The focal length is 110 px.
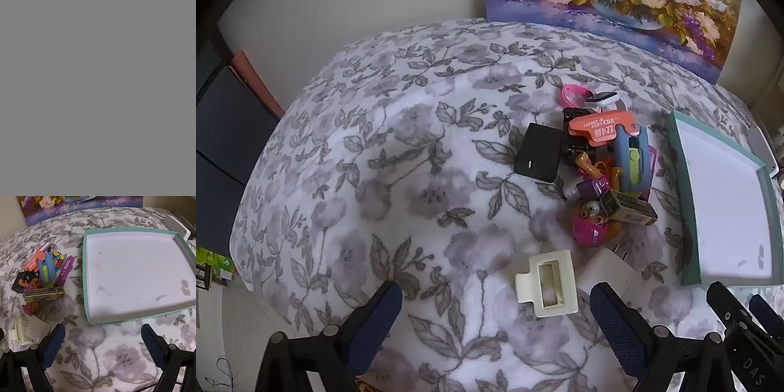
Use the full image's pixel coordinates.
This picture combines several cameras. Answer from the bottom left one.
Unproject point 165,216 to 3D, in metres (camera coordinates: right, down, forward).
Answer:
(0.305, -0.362, 0.321)

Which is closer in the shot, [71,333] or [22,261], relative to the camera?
[71,333]

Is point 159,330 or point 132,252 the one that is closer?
point 159,330

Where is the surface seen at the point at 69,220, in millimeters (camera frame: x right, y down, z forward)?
(-116, -292, 342)

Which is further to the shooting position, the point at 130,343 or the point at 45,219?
the point at 45,219

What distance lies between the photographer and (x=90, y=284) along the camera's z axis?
0.702 feet

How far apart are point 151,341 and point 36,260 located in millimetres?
250

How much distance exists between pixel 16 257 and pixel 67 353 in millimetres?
373

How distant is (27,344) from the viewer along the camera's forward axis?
0.176 meters

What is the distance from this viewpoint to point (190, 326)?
0.153 meters

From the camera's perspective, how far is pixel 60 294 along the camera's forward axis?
0.650 ft

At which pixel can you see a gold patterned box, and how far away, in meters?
(44, 294), 0.183 meters

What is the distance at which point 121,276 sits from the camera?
21.4cm

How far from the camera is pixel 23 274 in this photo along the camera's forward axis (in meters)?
0.223

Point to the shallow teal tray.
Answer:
(87, 281)

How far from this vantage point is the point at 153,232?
0.799 ft

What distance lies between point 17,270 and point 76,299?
9.92 inches

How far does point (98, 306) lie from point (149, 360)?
0.138 meters

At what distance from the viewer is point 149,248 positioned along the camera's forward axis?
238mm
